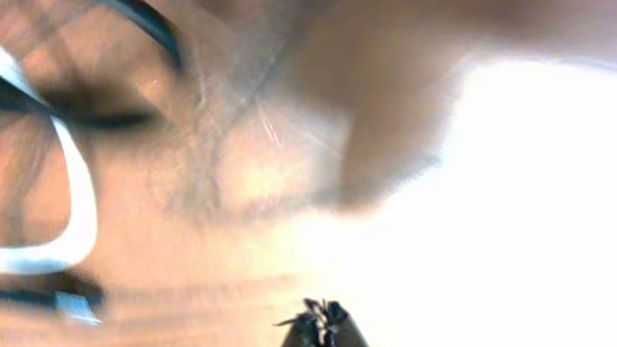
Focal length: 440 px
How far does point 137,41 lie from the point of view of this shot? about 10.5cm
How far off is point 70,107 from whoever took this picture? about 12.2cm
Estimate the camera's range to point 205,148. about 11.7cm
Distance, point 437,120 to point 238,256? about 7.4cm
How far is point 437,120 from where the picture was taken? about 9.6cm
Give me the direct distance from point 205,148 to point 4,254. about 11.6cm
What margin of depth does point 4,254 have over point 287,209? about 5.2cm
